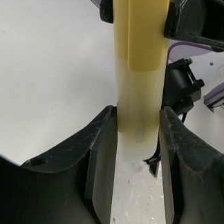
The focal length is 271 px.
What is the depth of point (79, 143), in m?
0.09
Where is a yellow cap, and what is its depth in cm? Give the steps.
Location: (142, 14)
Edges: (113, 11), (167, 11)
Apparent span = 167 - 113 = 54 px
Physical span ≈ 2.2 cm
Depth = focal length * physical span / apparent span = 271 * 2.2 / 54 = 11.0 cm
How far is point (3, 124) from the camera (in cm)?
33.5
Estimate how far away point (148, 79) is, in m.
0.13
